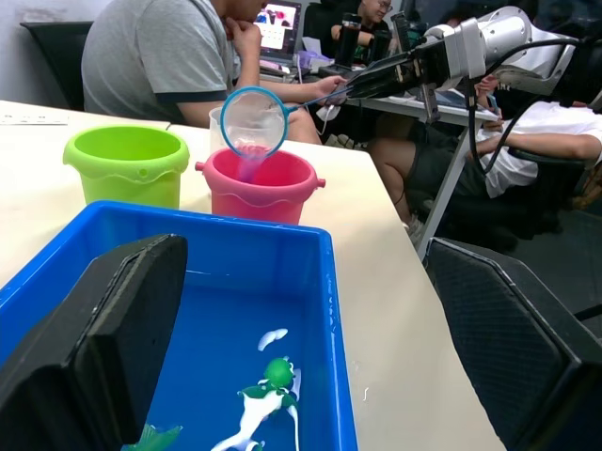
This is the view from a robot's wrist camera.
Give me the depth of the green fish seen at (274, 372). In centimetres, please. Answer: It's about 26.0 centimetres away.
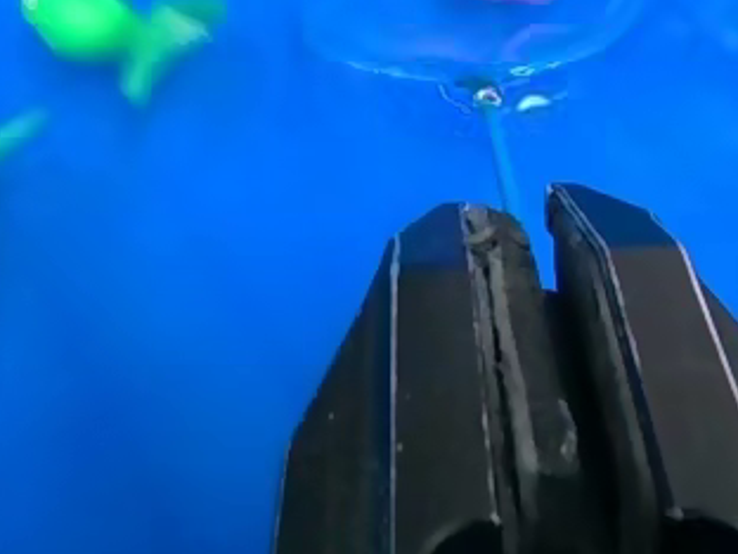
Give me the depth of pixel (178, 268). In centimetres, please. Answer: It's about 16.2 centimetres away.
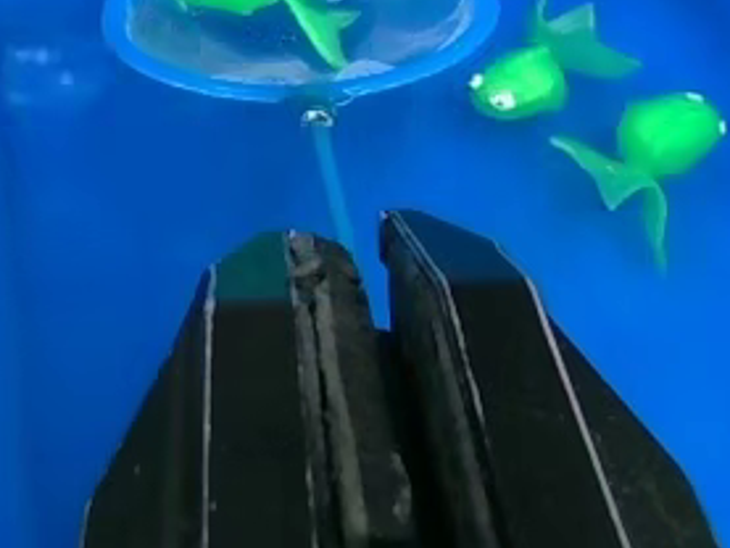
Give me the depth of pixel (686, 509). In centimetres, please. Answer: It's about 6.4 centimetres away.
